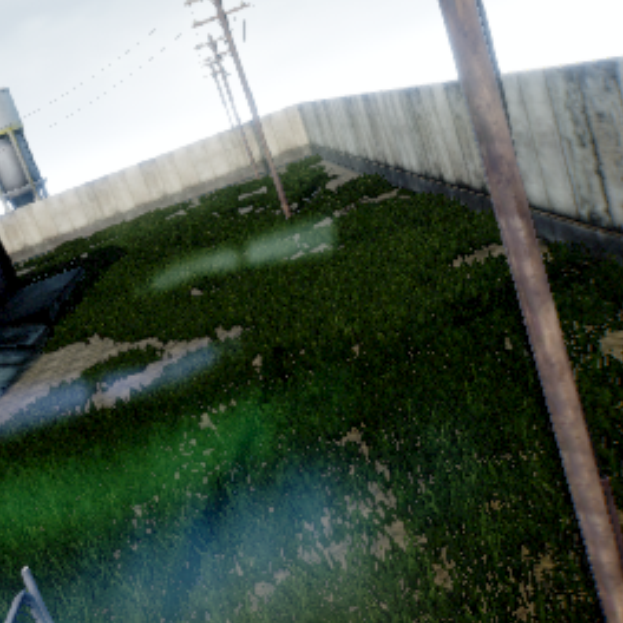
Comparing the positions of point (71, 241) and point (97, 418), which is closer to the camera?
point (97, 418)

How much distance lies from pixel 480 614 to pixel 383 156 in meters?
25.7

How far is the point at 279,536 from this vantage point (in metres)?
9.37

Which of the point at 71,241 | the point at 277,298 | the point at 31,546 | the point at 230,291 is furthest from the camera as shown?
the point at 71,241

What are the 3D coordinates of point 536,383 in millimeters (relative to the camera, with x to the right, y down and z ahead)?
(2889, 969, 10766)

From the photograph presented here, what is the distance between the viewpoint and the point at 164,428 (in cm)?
1339

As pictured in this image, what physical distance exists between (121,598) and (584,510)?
5403mm

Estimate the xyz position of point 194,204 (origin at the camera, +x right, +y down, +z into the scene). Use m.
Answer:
(-7.99, -7.10, 49.59)

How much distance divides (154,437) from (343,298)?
20.8 feet

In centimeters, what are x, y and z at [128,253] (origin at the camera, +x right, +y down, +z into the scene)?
(-927, -287, 3673)

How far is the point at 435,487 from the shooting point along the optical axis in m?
9.09

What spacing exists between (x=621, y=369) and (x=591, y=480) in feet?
16.9

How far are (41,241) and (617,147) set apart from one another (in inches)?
1848

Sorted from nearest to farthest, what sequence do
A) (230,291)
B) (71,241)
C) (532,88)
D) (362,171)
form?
(532,88) → (230,291) → (362,171) → (71,241)

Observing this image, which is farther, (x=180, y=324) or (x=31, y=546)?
(x=180, y=324)

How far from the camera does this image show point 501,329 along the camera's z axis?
43.5 ft

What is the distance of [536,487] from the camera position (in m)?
8.37

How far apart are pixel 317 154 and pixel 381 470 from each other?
139 feet

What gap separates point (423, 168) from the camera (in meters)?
25.6

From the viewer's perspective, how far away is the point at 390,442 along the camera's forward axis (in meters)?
10.5

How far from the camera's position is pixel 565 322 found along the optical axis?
13450 mm

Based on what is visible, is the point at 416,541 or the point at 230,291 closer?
the point at 416,541

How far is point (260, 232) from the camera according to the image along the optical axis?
29.5 m
